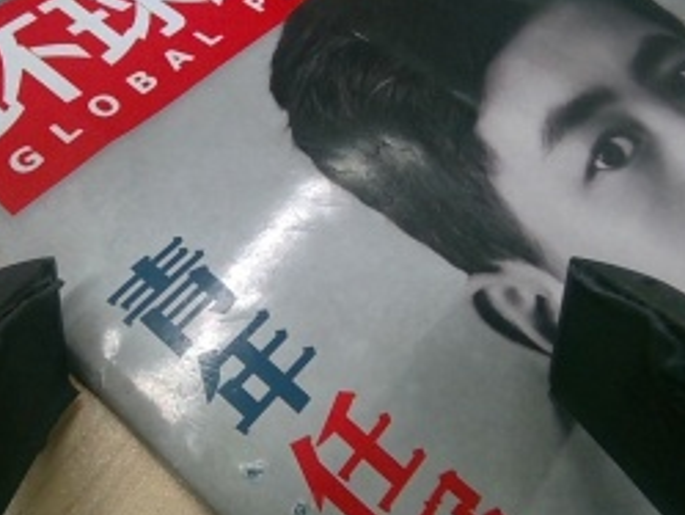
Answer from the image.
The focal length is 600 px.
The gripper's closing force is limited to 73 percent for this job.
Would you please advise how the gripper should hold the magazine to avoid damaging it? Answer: Grip gently by an edge, without creasing.
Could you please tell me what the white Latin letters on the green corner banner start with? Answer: The corner banner is actually red, and its white Latin letters start with "GLOBAL".
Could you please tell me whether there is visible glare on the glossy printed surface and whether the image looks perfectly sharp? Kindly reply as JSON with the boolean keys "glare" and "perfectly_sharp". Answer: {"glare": true, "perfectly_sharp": false}
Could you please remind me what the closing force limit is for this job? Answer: 73 percent
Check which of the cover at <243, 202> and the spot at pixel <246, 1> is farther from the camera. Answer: That would be the spot at pixel <246, 1>.
